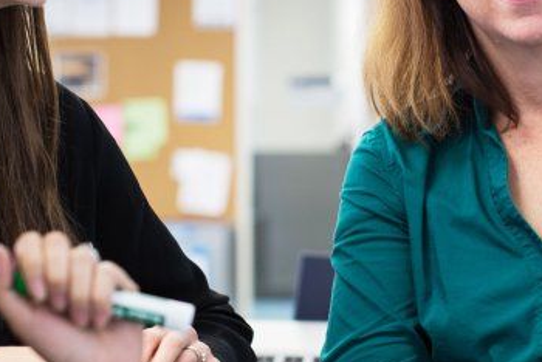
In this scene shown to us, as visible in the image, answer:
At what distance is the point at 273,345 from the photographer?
2.95 meters

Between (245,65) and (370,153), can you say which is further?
(245,65)

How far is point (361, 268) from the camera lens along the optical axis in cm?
168

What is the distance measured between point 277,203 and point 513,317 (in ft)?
26.3

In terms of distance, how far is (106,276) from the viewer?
3.73 ft

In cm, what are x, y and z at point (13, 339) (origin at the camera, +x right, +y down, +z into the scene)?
(-32, 20, 180)

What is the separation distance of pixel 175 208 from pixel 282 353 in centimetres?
614

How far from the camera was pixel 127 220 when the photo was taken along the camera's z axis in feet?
6.36

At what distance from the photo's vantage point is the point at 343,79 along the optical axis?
1081cm

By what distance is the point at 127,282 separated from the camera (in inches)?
45.6

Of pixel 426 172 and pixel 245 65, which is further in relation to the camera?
pixel 245 65

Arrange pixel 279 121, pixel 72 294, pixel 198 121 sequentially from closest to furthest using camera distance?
pixel 72 294
pixel 198 121
pixel 279 121

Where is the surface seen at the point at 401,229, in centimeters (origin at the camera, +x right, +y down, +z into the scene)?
(16, 6, 170)

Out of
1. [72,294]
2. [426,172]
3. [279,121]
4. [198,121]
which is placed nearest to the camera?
[72,294]

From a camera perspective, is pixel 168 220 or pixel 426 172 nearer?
pixel 426 172

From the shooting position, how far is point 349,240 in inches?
67.1

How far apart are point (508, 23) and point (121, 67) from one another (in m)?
7.42

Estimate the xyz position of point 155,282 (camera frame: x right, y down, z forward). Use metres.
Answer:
(-0.16, 0.14, 1.95)

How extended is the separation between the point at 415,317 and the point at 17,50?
65 centimetres

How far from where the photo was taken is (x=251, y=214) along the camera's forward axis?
934 cm

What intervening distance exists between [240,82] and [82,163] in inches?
271

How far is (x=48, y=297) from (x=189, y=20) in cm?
773

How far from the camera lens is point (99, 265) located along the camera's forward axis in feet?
3.77
